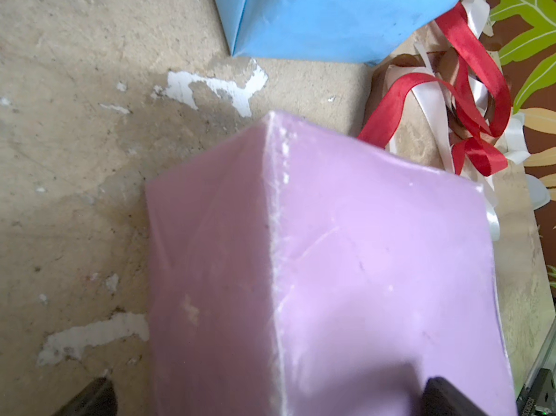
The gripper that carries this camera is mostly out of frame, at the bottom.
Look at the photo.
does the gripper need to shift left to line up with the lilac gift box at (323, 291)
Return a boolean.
False
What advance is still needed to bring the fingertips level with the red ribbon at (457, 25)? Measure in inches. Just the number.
10.1
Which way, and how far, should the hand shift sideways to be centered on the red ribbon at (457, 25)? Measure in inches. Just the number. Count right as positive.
6.4
